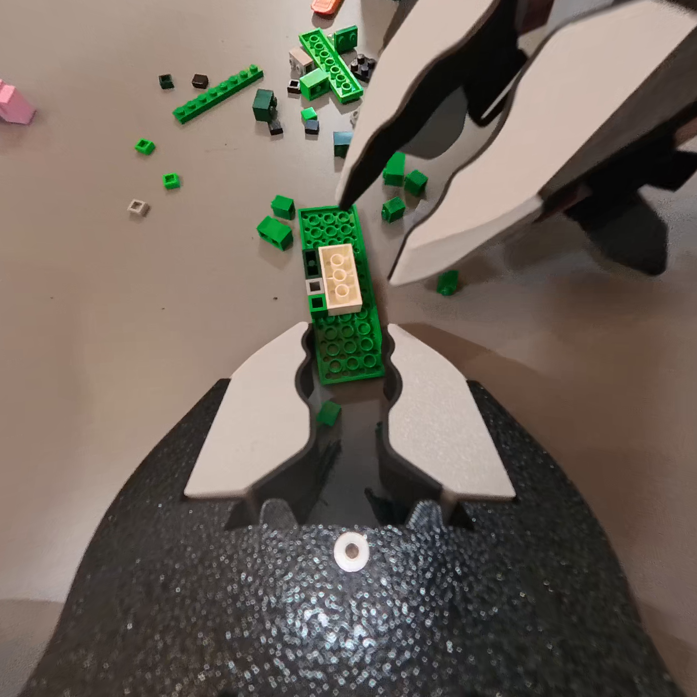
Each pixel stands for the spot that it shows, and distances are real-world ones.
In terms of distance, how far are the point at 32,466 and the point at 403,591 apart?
0.169 meters

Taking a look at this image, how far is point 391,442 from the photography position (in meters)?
0.073

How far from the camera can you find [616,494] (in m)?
0.128

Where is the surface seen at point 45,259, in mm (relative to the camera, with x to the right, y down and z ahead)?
(-160, -47, 155)

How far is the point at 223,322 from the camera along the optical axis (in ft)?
0.485

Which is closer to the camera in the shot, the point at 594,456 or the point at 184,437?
the point at 184,437

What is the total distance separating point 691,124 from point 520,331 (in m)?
0.086

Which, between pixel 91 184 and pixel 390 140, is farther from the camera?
pixel 91 184

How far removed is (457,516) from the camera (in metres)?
0.063

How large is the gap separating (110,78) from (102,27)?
5.0cm

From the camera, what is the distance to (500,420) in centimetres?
8.0

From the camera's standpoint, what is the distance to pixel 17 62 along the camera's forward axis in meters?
0.193

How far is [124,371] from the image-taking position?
0.140m

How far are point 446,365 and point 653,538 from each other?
4.87 inches

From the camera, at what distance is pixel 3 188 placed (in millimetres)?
166

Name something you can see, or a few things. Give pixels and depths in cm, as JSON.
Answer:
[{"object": "green plate", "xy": [349, 347], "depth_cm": 13.9}, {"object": "cream brick", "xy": [340, 278], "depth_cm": 14.1}, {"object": "grey counter", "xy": [113, 301], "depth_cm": 14.9}]

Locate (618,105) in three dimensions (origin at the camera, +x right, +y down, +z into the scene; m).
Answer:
(0.066, -0.060, 0.072)

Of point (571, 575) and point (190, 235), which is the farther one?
point (190, 235)
